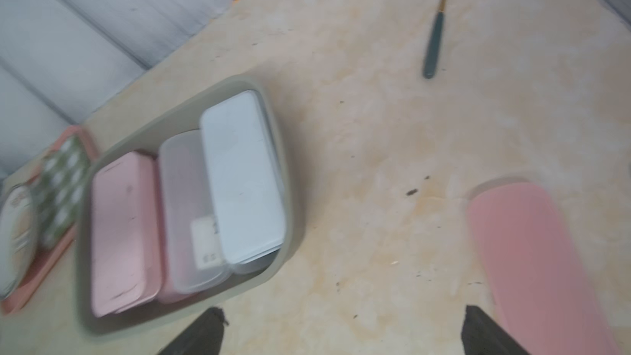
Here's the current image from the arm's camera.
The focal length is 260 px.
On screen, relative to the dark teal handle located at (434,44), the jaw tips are lower.
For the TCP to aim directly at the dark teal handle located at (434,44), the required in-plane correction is 10.9 cm right and 6.9 cm up.
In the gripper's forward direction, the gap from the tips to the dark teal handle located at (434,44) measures 28.6 cm.
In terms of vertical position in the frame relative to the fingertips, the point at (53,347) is further down.
